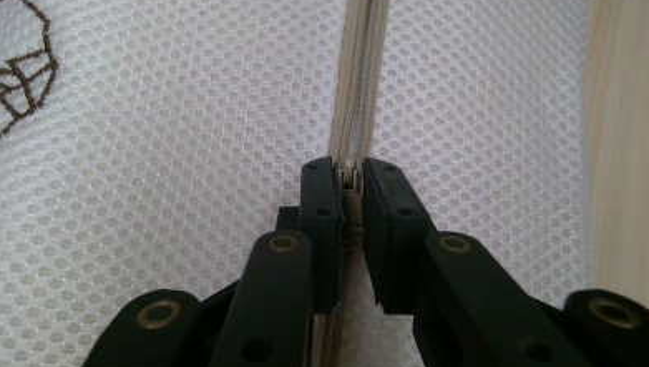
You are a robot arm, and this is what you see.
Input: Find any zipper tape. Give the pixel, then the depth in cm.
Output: (356, 73), 11.9 cm
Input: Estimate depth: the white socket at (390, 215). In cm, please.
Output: I don't see any white socket in this image.
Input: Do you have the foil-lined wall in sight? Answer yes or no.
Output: No.
